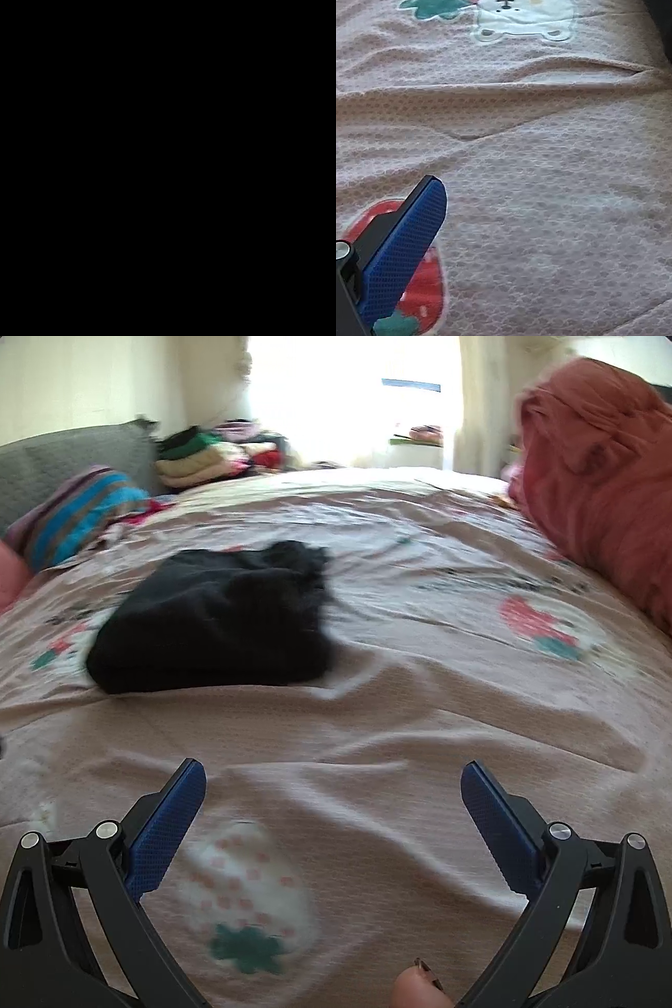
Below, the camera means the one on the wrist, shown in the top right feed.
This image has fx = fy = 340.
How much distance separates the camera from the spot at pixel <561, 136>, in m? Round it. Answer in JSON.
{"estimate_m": 0.18}
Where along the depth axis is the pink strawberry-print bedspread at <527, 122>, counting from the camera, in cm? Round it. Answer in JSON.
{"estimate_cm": 18}
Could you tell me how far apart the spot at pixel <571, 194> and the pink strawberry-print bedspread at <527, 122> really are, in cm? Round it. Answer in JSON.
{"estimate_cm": 5}
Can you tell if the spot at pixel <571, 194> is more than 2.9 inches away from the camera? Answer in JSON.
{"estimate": true}
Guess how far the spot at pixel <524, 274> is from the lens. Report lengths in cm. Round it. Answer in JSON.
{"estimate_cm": 14}
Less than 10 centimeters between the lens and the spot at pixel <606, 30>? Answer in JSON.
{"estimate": false}
